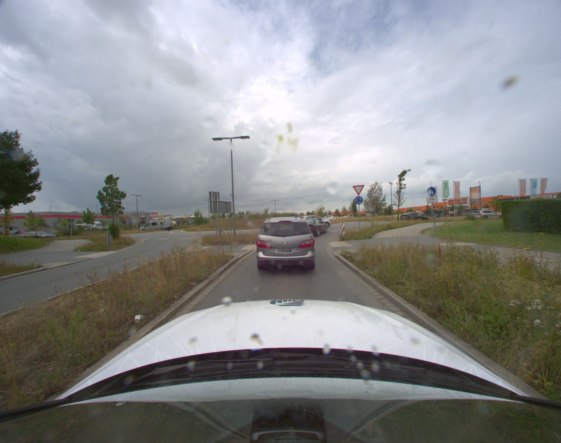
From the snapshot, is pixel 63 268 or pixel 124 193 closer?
pixel 63 268

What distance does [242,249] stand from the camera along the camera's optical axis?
10460 millimetres

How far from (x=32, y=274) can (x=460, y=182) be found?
69538mm

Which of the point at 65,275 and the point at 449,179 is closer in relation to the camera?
the point at 65,275

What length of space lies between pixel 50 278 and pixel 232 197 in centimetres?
928

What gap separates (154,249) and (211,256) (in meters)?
7.77

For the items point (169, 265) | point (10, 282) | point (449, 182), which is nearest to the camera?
point (169, 265)

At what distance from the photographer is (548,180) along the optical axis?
5498cm

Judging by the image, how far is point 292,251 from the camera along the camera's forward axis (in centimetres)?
579

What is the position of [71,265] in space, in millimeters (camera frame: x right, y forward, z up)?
(-9151, 9029, -1918)

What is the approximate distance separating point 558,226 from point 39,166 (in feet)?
96.2

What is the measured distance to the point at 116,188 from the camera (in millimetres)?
19756

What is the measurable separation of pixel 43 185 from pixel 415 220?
3546cm

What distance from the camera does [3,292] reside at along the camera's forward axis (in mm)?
5330

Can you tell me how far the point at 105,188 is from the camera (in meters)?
19.0

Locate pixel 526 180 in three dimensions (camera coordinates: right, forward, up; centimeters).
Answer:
(6289, 5458, 1028)

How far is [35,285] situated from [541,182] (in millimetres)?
90725

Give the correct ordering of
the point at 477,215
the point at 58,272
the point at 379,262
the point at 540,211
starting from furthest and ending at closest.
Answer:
the point at 477,215 → the point at 540,211 → the point at 58,272 → the point at 379,262

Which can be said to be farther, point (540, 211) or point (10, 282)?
point (540, 211)

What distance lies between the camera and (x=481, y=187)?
46829 millimetres

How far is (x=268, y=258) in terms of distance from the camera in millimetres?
5734

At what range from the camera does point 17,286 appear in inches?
226

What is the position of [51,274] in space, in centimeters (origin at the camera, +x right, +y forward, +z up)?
(-810, 729, -187)
